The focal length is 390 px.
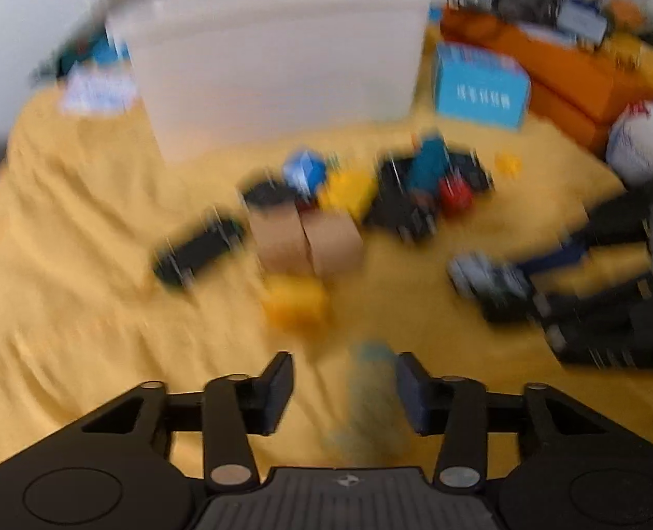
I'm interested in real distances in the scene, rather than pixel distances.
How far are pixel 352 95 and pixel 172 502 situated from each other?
32.2 centimetres

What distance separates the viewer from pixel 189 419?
89 millimetres

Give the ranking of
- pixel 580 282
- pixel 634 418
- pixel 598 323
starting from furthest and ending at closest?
pixel 580 282 > pixel 634 418 > pixel 598 323

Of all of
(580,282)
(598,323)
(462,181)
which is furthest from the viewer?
(462,181)

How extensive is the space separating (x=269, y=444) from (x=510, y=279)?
0.153 meters

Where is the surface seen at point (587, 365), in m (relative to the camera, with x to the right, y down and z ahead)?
(0.107, 0.041, 0.128)

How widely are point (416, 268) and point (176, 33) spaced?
0.228m

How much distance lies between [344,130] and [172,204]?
0.166 meters

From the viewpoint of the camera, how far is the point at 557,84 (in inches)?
13.37

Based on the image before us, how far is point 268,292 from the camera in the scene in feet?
0.660

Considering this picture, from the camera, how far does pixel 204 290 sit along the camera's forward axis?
0.222m

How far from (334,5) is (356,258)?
0.614 ft

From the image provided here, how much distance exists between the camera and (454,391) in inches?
3.66

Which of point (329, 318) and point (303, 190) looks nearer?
point (329, 318)

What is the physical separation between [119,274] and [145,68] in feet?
0.485

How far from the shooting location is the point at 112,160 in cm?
30.8

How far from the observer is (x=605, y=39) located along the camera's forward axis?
1.080 ft

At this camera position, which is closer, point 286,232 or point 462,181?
point 286,232

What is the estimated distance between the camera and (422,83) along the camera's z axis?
0.409 m

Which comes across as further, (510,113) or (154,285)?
(510,113)

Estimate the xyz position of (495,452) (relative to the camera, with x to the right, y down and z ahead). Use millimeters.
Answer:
(79, 89, 155)

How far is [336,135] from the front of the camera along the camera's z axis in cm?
33.2

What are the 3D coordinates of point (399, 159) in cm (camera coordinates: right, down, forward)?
(5.3, -7.7, 27.1)
